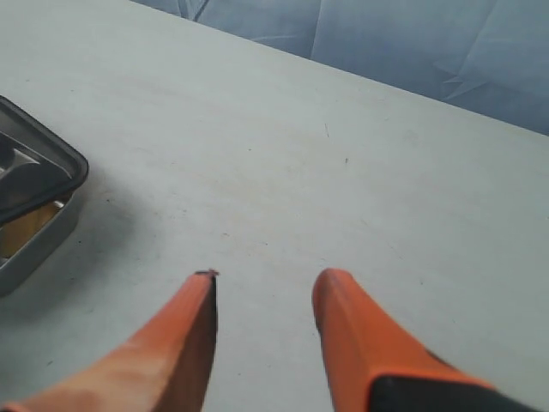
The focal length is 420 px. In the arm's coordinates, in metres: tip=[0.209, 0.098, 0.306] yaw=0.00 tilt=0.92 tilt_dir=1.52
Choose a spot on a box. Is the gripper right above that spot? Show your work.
Box: pixel (33, 240)
Where the gripper would land: (237, 408)
Error right in the image ~ -0.202 m
Error up in the image ~ 0.134 m
Image right, in the arm's axes = (cos(yaw), sin(yaw)) = (cos(0.00), sin(0.00)) = (1.000, 0.000)
Image up, in the arm's axes = (-sin(yaw), cos(yaw)) = (0.000, 1.000)
Move = error right * image right + error up * image up = -0.202 * (1.000, 0.000) + 0.134 * (0.000, 1.000) = (-0.202, 0.134) m
Goal = tip + move = (0.209, 0.098) + (-0.202, 0.134) = (0.007, 0.232) m
Length of the move = sqrt((-0.202)**2 + 0.134**2) = 0.242 m
Lined up (within 0.02 m)? 0.242 >= 0.02, so no
